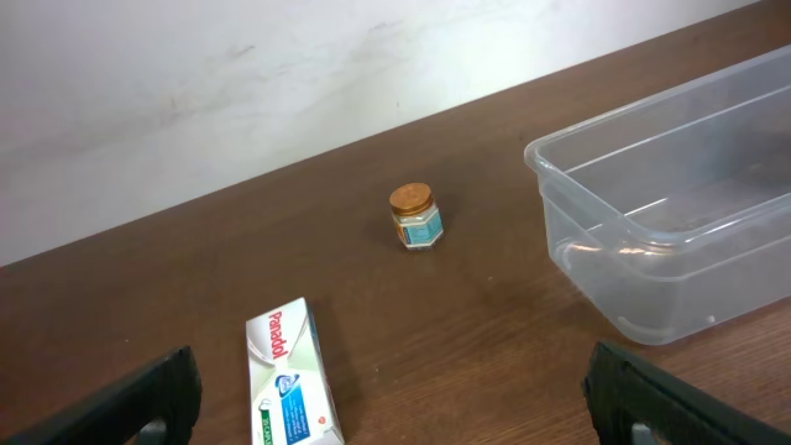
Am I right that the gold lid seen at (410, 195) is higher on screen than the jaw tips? yes
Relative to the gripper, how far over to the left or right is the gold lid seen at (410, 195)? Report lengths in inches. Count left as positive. -0.5
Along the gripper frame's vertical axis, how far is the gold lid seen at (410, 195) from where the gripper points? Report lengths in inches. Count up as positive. -2.7
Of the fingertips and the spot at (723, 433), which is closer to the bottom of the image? the spot at (723, 433)
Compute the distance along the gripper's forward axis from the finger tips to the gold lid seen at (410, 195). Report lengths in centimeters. 27.4
